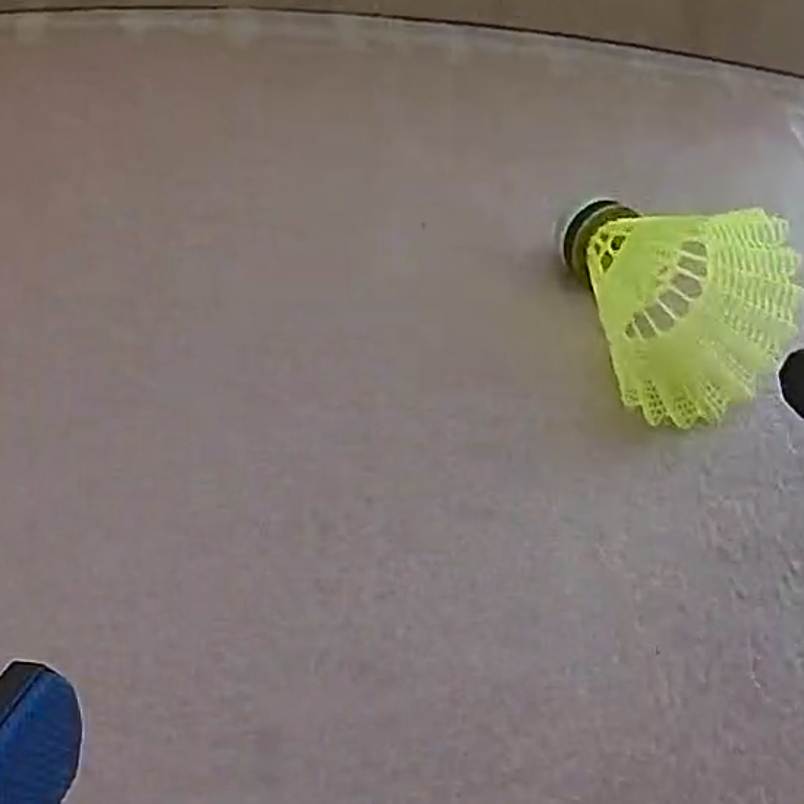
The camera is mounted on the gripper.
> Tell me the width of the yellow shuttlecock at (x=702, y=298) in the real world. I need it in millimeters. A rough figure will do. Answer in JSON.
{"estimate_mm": 55}
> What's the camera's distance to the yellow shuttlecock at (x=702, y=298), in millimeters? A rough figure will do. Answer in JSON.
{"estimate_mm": 229}
